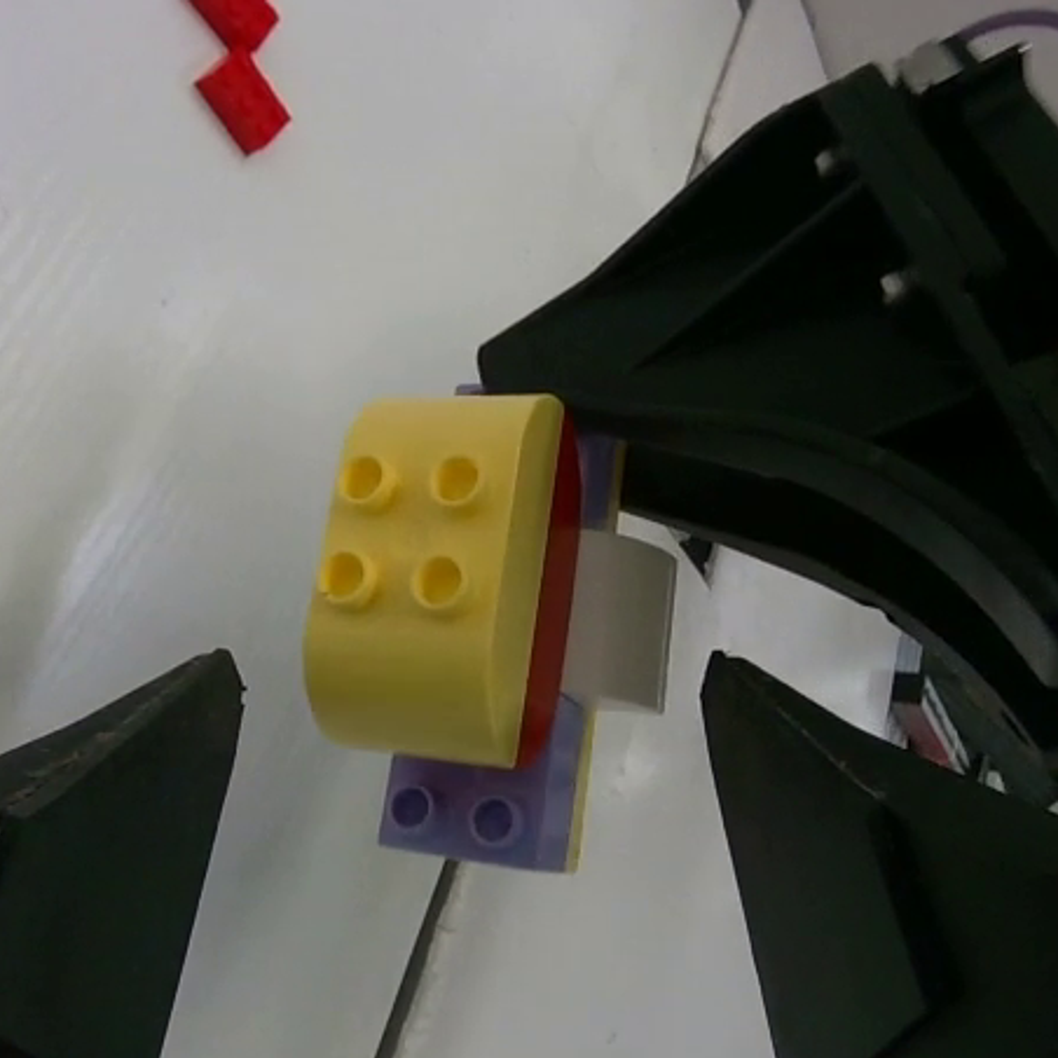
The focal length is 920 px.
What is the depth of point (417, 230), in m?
0.331
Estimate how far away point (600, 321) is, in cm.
17.3
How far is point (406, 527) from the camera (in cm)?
14.1
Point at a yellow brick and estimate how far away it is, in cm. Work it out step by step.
Pixel: (434, 551)
Edge pixels: (402, 752), (452, 399)
Span in the image = sqrt((452 - 402)^2 + (752 - 399)^2) = 357 px
Actual span: about 5.7 cm
Depth = focal length * actual span / span in the image = 920 * 5.7 / 357 = 14.7 cm
